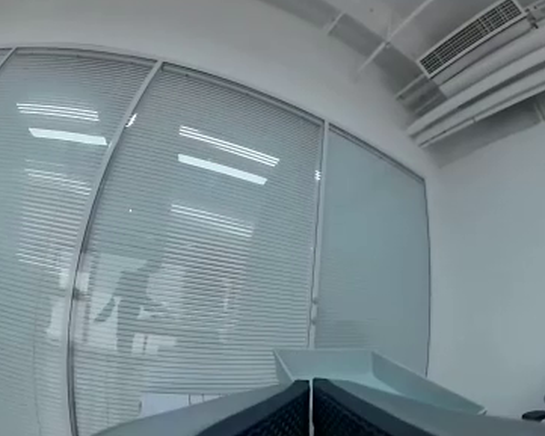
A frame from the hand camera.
(1) What depth would a depth sensor at the camera report for the surface at (435, 94)? Tell me briefly.
Solution: It's roughly 191 cm from the lens.
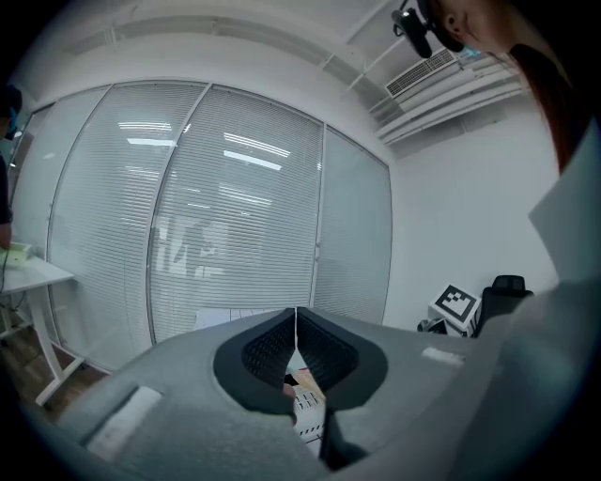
(2) What depth would a depth sensor at the camera report for the surface at (357, 225)? Tell me briefly.
Solution: It's roughly 125 cm from the lens.
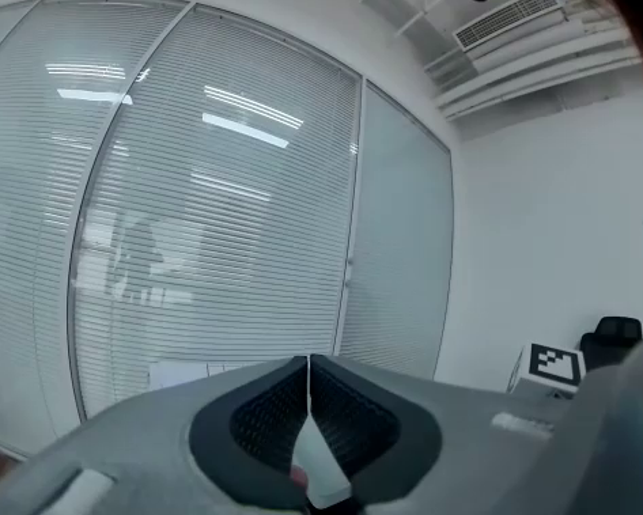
(3) What depth would a depth sensor at the camera report for the surface at (155, 186)? Tell me briefly.
Solution: It's roughly 57 cm from the lens.
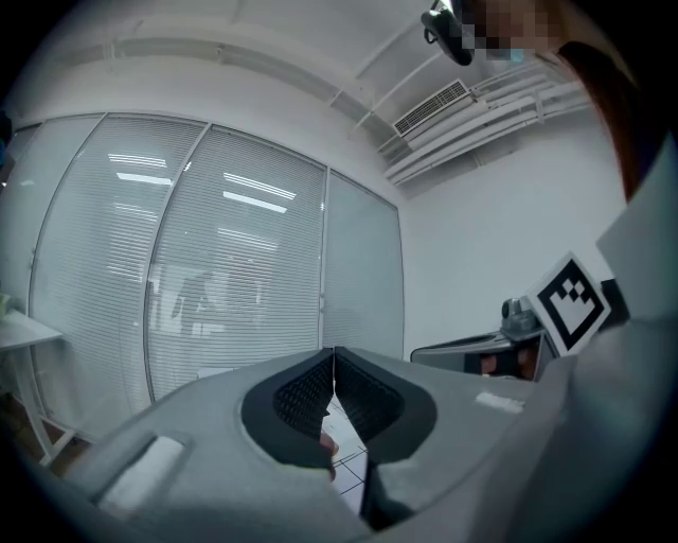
(4) What depth would a depth sensor at the camera report for the surface at (458, 282)? Tell me briefly.
Solution: It's roughly 139 cm from the lens.
